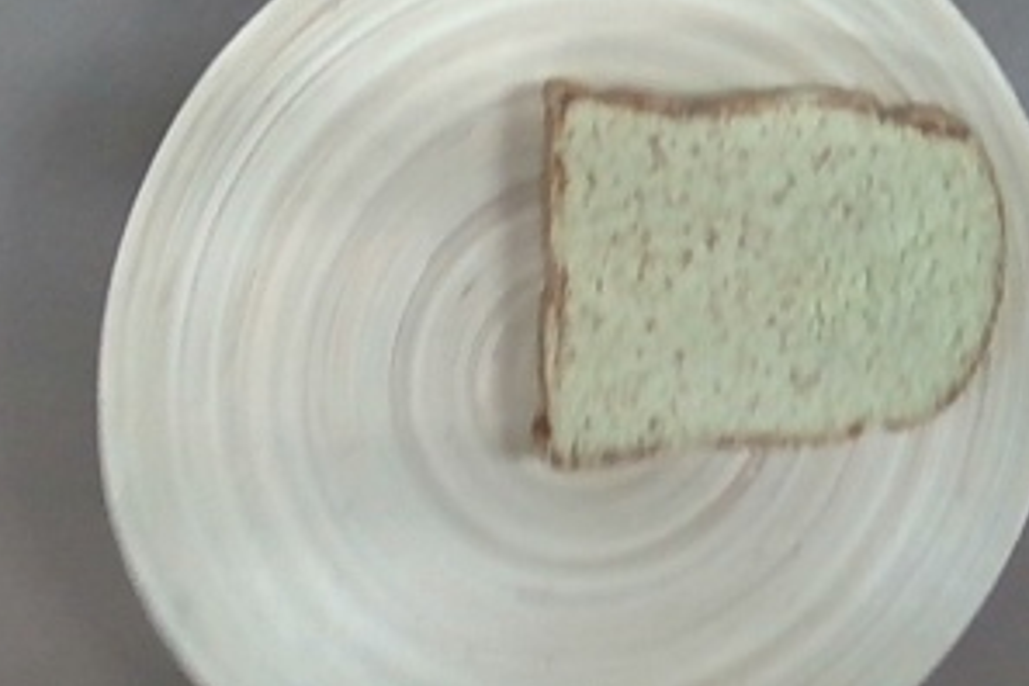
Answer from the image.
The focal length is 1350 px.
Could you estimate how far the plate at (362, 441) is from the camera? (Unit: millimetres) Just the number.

415

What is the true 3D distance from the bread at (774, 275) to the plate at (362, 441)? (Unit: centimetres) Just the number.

13.6

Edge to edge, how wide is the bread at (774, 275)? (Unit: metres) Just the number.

0.143

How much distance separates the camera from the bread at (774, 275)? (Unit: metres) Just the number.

0.409

